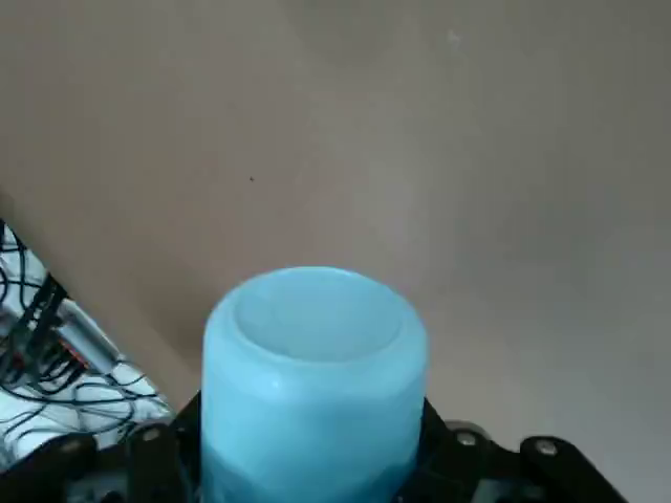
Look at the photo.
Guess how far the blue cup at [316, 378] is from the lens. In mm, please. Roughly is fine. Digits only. 88
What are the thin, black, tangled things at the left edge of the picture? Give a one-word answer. Cables
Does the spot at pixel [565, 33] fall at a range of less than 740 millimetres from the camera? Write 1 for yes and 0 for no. 1
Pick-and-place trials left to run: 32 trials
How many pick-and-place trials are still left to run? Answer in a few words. 32 trials
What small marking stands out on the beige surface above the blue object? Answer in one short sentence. There is a tiny dark speck on it.
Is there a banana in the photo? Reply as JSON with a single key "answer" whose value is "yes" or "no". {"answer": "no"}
